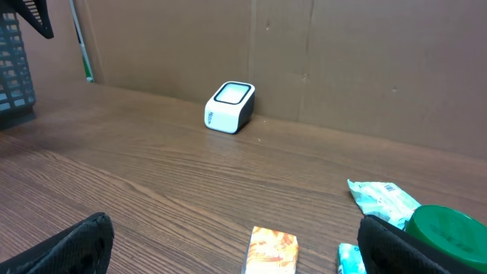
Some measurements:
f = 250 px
> How much farther forward along the gripper's pointing direction is the orange packet at <272, 246> than the fingertips? A rough figure will do.
About 12 centimeters.
> how much do we shift the wrist sideways to center the fingers on the orange packet at <272, 246>
A rough figure will do.
Right 3 centimeters.
> Does the green packet at <345, 262> appear on the left or right relative to the tool tip?
Right.
> in gripper frame, up/down to the green packet at <345, 262>? A rough figure will do.
Down 16 centimeters.
> Is the gripper going to be short of the green packet at <345, 262> even after moving 18 centimeters in the direction it points? (Y/N)
N.
